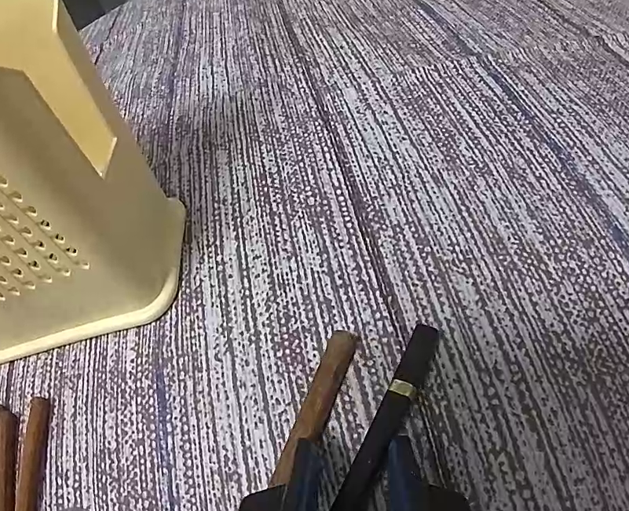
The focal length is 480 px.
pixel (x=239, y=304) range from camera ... 0.17 m
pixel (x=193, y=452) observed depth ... 0.14 m
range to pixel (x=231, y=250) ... 0.18 m
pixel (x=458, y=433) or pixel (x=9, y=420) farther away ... pixel (x=9, y=420)
